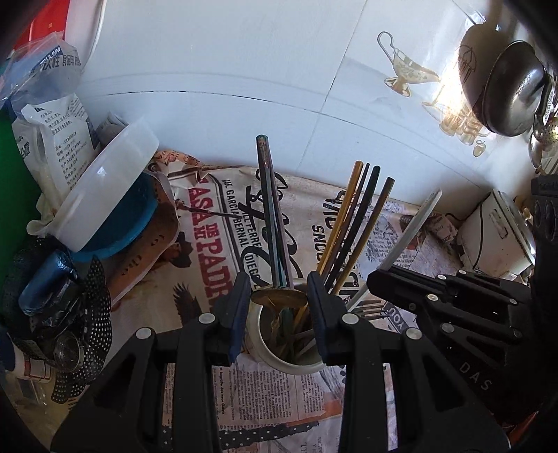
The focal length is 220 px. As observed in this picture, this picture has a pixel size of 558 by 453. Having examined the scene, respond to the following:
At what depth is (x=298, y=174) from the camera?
1.191 feet

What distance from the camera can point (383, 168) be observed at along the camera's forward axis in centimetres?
35.6

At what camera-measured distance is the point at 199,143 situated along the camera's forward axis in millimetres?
298

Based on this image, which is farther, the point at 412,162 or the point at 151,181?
the point at 412,162

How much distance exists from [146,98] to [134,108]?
0.093ft

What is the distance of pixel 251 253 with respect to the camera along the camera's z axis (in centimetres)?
30.7

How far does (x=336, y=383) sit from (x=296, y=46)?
43.0 centimetres

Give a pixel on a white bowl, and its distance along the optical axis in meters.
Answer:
(105,188), 0.140 meters

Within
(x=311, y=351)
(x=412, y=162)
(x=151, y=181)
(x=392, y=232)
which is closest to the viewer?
(x=311, y=351)

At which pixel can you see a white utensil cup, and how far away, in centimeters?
(265, 352), 15.0 centimeters

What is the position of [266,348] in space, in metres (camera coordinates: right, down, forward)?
(-0.010, 0.099, 0.152)

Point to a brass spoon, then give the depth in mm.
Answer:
(279, 298), 114 mm

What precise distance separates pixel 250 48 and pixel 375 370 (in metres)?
0.304

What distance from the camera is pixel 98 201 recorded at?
13.8 cm

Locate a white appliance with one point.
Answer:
[495,233]

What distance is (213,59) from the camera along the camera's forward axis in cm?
20.0

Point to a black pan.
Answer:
[513, 87]

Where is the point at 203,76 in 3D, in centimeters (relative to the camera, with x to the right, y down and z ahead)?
(-9.8, -19.2, 21.7)

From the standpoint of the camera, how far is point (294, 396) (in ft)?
0.646

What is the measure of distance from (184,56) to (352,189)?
0.258m

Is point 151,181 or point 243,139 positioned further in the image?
point 243,139

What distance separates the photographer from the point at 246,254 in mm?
303
